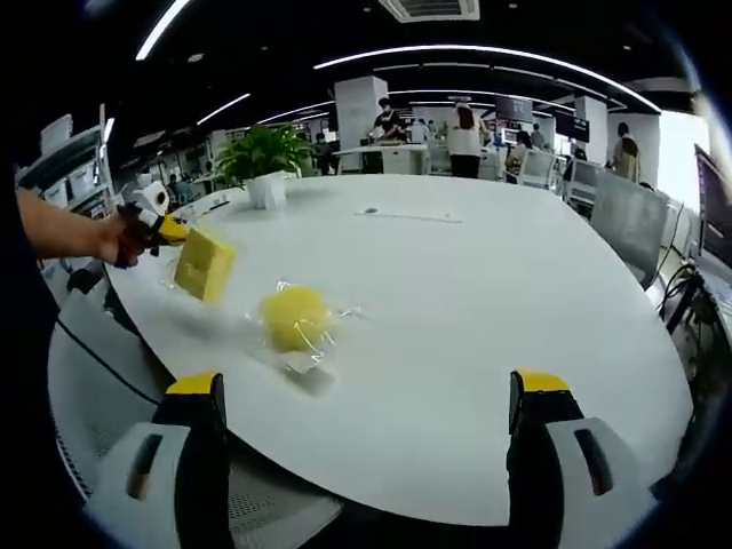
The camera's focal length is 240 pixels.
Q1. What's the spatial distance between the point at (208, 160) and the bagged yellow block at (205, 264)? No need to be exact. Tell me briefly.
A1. About 22 feet, straight-line.

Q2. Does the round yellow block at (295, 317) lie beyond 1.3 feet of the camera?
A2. no

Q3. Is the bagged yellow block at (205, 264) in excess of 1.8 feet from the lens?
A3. no

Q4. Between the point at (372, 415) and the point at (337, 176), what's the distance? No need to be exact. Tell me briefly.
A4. It comes to 4 feet.

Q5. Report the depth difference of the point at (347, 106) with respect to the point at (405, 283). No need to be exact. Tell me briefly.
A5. Around 14 feet deeper.

